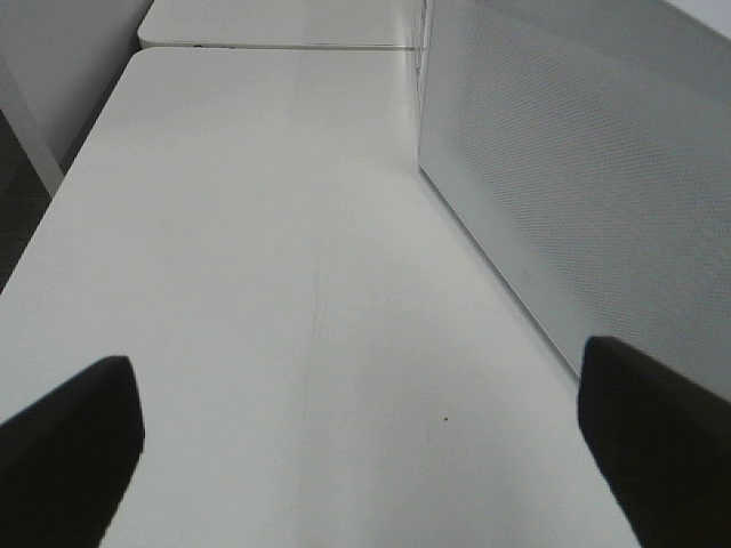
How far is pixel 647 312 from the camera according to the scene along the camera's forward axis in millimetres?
308

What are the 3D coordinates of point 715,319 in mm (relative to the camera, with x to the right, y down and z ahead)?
(165, 33, 266)

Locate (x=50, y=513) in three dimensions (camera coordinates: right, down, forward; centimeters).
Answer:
(-4.9, 4.1, 8.9)

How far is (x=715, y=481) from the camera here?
80 mm

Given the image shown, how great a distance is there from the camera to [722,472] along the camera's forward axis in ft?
0.26

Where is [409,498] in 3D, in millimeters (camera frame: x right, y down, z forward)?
(27, 149, 338)

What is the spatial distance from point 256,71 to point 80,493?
0.62 m

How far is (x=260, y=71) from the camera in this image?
2.155ft

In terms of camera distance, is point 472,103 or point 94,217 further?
point 94,217

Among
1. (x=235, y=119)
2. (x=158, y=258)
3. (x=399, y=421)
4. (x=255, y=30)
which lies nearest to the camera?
(x=399, y=421)

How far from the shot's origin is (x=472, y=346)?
0.41 m

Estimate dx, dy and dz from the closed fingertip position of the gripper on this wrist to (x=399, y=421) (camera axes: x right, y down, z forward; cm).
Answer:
(2.4, 8.2, 25.0)

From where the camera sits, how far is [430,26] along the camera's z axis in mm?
438

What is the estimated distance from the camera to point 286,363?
400mm

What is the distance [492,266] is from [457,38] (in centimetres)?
17.8

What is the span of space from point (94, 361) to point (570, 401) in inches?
12.99

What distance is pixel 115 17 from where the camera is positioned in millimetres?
681

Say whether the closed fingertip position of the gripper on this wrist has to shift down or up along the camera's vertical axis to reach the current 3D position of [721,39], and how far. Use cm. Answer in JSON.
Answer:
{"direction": "up", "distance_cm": 11.3}

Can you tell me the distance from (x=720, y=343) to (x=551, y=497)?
138 millimetres

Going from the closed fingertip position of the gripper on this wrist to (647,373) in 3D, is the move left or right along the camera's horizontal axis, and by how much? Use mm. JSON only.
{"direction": "right", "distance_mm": 50}

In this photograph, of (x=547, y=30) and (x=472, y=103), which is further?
(x=472, y=103)

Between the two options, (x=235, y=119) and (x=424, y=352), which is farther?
(x=235, y=119)

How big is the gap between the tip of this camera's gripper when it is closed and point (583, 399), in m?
0.05

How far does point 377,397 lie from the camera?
382 mm

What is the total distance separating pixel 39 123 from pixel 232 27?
28.1 centimetres

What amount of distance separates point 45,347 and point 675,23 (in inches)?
16.96

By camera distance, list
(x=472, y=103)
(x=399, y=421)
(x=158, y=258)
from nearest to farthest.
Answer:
(x=399, y=421) < (x=472, y=103) < (x=158, y=258)
